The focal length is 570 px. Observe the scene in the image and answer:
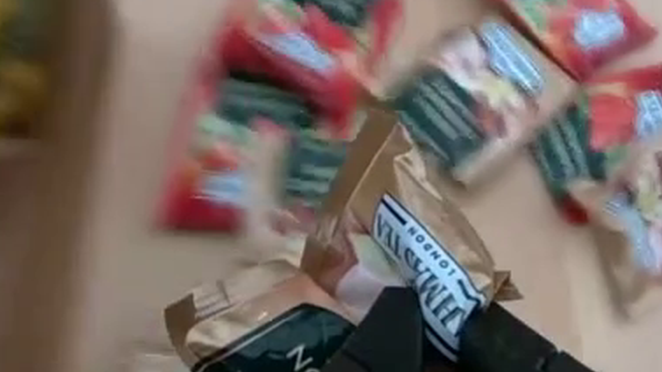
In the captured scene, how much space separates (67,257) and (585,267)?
189 millimetres

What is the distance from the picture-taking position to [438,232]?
0.332ft

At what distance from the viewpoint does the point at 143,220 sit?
0.21 m

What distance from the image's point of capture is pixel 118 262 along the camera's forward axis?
207mm

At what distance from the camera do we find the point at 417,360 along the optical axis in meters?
0.07

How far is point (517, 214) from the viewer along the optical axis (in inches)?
8.91

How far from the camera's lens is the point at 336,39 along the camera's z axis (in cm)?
24.3

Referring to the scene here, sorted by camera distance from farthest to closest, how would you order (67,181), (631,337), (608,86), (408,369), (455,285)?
(608,86)
(631,337)
(67,181)
(455,285)
(408,369)

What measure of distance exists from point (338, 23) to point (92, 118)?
10.7 cm

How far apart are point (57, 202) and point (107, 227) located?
3.5 cm

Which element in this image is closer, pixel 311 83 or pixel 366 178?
pixel 366 178

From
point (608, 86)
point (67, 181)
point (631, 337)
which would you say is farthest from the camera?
point (608, 86)

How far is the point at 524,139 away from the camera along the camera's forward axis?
23.1 cm

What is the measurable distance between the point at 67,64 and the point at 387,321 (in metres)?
0.15

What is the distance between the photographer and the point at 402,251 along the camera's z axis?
10.1 centimetres

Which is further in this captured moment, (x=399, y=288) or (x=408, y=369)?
(x=399, y=288)

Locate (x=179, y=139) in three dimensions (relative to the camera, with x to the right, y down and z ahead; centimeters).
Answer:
(-5.7, -1.8, 22.2)

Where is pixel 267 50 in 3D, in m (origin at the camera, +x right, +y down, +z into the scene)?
(-0.025, -0.054, 0.231)

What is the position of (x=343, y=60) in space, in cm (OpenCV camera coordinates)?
(0.6, -5.2, 24.0)

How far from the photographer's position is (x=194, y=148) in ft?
0.72

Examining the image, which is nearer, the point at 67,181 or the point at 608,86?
the point at 67,181

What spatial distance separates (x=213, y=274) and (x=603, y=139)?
0.17 meters

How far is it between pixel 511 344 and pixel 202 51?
0.658ft
